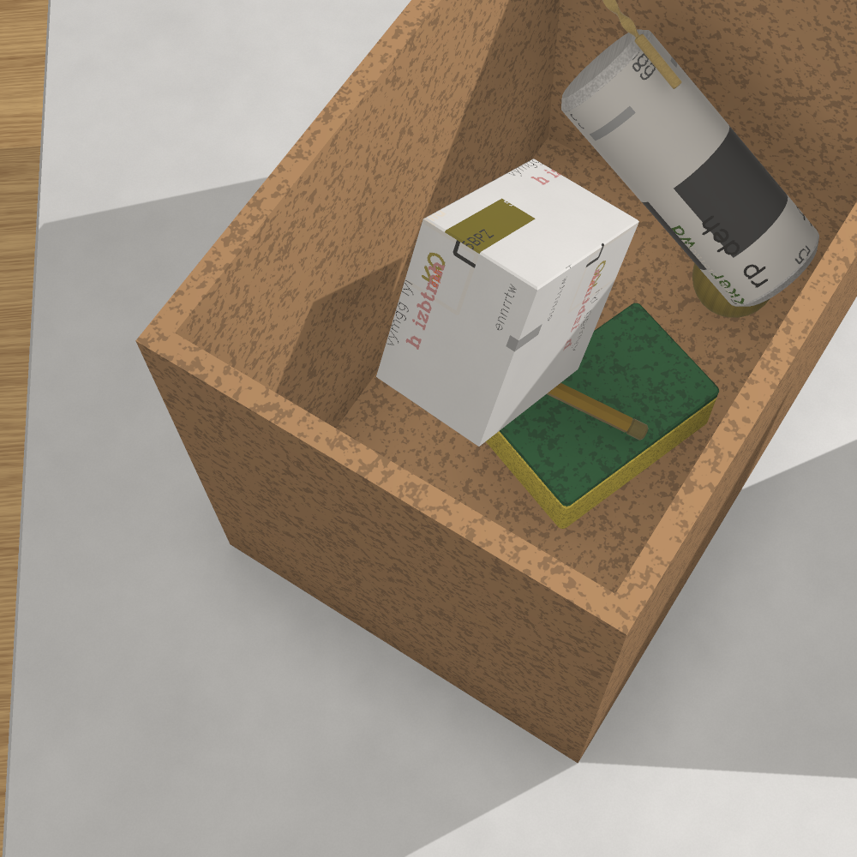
Q: What is the distance between the camera and the box located at (503,297)? No need to be exact. Write numbers in words.
A: five hundred seventy-two millimetres
Q: what is distance of the sponge located at (591,449) to the camera
No need to be exact. Write numbers in words.
A: six hundred seventy-seven millimetres
Q: Less than 1000 millimetres from the camera: is that where the can located at (691,172) is? (Y/N)
A: Y
Q: How much distance lies between the sponge located at (591,449) and the box located at (503,297), point to point? No need to be exact. Write numbers in words.
A: one hundred thirty-one millimetres
Q: Is the spot at pixel (422,436) further away from the camera than the spot at pixel (355,467)? (Y/N)
A: Y
Q: distance camera the spot at pixel (726,224)
No need to be exact. Write numbers in words.
A: six hundred fifty-two millimetres
Q: Give me the range from the camera to the spot at pixel (560,73). No need to be exact. Write numbers in words.
A: seven hundred forty millimetres
Q: Can you tell how far the spot at pixel (173,432) is from the camera? No need to be exact. Write numbers in words.
A: seven hundred thirty-one millimetres
